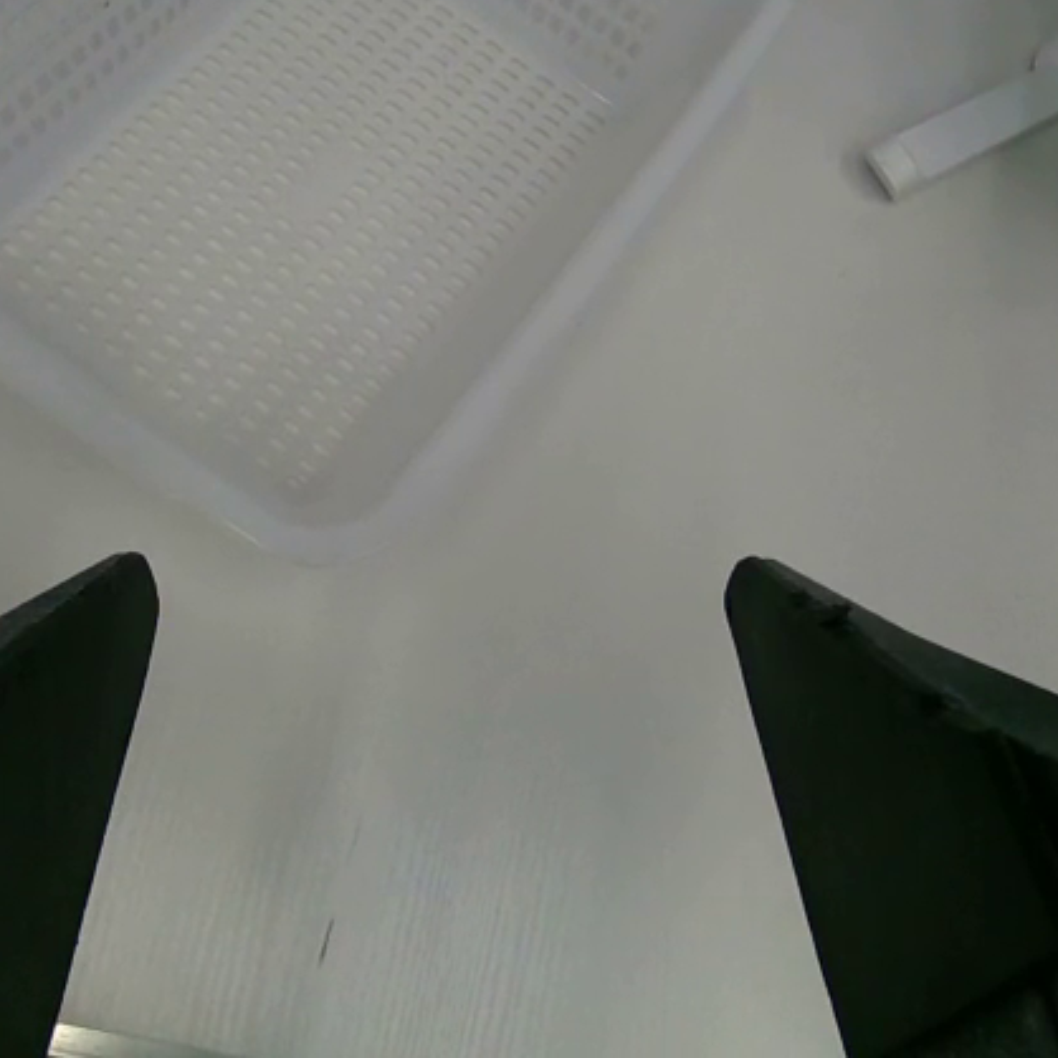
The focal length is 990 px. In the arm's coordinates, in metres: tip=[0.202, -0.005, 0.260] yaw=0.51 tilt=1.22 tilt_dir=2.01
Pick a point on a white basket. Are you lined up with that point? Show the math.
White basket: pixel (259, 145)
Going straight down, the gripper lands at: (329, 729)
Gap right in the image ≈ -0.048 m
Gap up in the image ≈ 0.263 m
Image right, in the arm's axes = (cos(yaw), sin(yaw)) = (cos(0.51), sin(0.51)) = (0.873, 0.488)
Image up, in the arm's axes = (-sin(yaw), cos(yaw)) = (-0.488, 0.873)
Move = gap right × image right + gap up × image up = -0.048 × (0.873, 0.488) + 0.263 × (-0.488, 0.873) = (-0.170, 0.206) m
Target = tip + move = (0.202, -0.005) + (-0.170, 0.206) = (0.032, 0.201) m
Length of the move = √((-0.170)² + 0.206²) = 0.267 m
Lined up (within 0.02 m)? 0.267 ≥ 0.02, so no
